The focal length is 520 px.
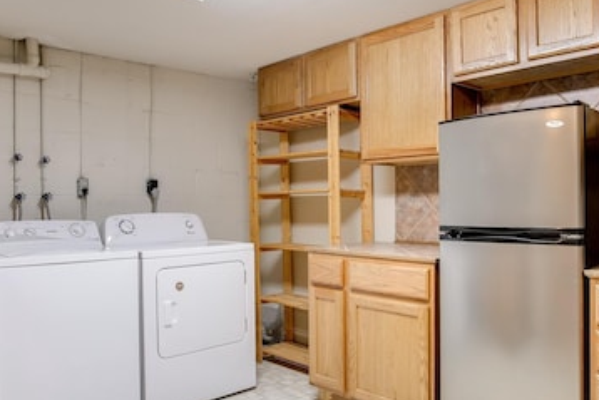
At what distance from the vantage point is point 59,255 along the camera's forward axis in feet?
8.62

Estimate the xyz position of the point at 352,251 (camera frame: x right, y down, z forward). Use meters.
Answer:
(0.29, 0.28, 2.83)

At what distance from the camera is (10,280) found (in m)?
2.46

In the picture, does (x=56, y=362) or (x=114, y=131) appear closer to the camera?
(x=56, y=362)

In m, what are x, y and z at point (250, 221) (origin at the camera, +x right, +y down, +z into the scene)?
(-0.38, 0.17, 4.09)

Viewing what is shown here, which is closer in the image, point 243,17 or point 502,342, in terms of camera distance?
point 502,342

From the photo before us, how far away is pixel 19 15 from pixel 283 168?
6.56 feet

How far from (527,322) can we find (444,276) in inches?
16.2

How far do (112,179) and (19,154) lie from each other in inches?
22.9

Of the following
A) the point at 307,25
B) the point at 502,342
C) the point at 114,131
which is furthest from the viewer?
the point at 114,131

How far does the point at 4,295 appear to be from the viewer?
95.9 inches

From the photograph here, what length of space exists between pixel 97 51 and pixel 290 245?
71.8 inches

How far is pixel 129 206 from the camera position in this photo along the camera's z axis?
3.67 m

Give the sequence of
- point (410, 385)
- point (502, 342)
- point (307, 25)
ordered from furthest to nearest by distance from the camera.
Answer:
1. point (307, 25)
2. point (410, 385)
3. point (502, 342)

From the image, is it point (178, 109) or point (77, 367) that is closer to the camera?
point (77, 367)

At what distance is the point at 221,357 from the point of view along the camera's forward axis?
316 centimetres

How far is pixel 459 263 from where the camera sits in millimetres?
2261

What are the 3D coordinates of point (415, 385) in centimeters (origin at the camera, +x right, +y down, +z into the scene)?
(57, 90, 250)

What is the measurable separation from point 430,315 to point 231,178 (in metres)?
2.23

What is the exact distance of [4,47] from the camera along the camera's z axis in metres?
3.21

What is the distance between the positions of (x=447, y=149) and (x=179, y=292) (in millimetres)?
1677

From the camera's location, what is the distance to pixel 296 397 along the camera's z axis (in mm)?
3155

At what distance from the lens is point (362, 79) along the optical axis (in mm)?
3117
